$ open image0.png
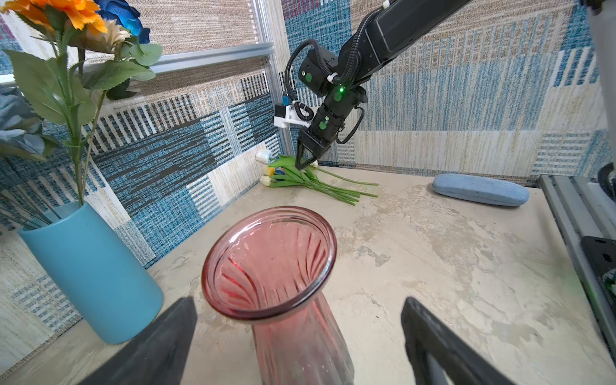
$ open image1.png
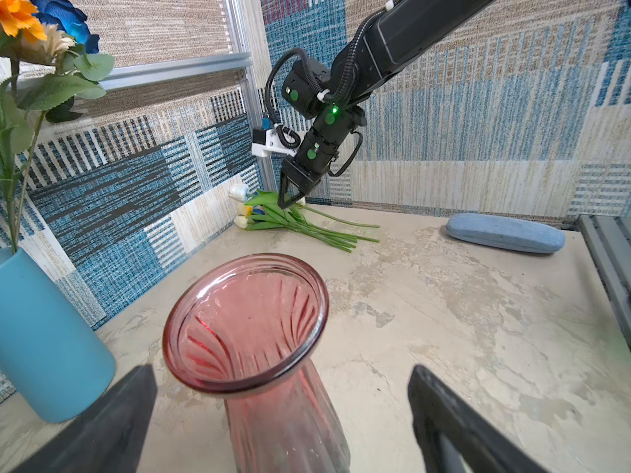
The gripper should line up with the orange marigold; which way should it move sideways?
Left

